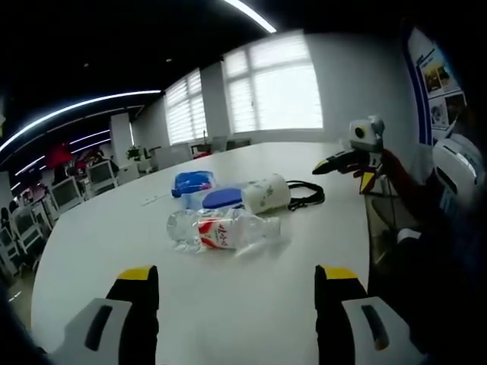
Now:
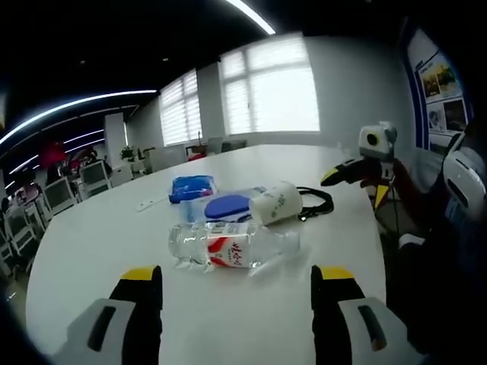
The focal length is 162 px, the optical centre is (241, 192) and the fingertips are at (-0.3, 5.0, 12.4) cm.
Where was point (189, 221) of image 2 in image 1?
[187, 211]
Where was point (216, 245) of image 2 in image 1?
[205, 227]
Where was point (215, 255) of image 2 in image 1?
[205, 236]
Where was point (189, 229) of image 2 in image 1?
[184, 215]
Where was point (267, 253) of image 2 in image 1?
[251, 236]
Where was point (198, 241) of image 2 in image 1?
[191, 226]
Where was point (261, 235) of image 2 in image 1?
[245, 219]
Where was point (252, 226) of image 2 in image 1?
[237, 211]
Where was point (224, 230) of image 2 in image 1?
[213, 214]
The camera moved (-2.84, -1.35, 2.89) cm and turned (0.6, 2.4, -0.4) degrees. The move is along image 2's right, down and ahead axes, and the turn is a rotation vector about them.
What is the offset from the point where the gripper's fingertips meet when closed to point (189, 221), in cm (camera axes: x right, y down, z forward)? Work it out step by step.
Same point in image 1: (187, 211)
Lens distortion: too large to triangulate
Depth by eye ≈ 31.0 cm
Right of the camera ≈ -10.5 cm
Down from the camera ≈ 5.8 cm
Offset = (right, down, depth) - fingertips = (-10.5, 5.8, 31.0) - (-0.3, 5.0, 12.4) = (-10.2, 0.8, 18.6) cm
If I closed now, would that point be between the fingertips? no
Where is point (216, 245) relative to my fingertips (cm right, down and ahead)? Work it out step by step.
Same point in image 1: (205, 227)
Lens distortion: small
Without the rotation = (205, 227) rotated by (-0.6, -2.4, 0.4) degrees = (197, 229)
Shift in x = 197 - 216 = -19 px
Pixels from centre = 197 - 241 = -44 px
Depth = (focal length × move right - pixels from centre × move ahead) / shift = (162 × (-2.84) - (-44) × 2.89) / (-19) = (-460.08 - (-127.16)) / (-19) = -332.92 / (-19) = 17.5 cm
Right of the camera ≈ -2.7 cm
Down from the camera ≈ 6.0 cm
Offset = (right, down, depth) - fingertips = (-2.7, 6.0, 17.5) - (-0.3, 5.0, 12.4) = (-2.4, 1.0, 5.1) cm
If I closed now, would that point be between the fingertips? no
